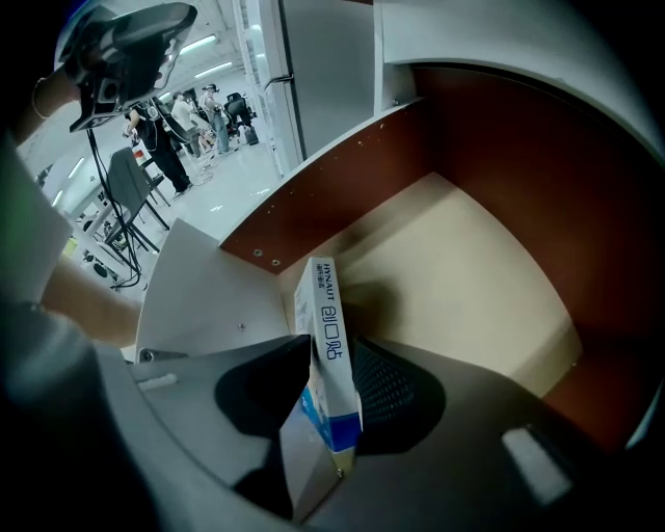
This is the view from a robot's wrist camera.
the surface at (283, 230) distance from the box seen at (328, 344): 0.13 m.
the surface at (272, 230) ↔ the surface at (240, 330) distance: 0.11 m.
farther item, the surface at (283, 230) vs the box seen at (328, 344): The surface at (283, 230).
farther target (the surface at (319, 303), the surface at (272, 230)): The surface at (272, 230).
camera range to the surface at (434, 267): 0.14 m.
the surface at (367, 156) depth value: 0.13 m.
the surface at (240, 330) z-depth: 0.13 m.
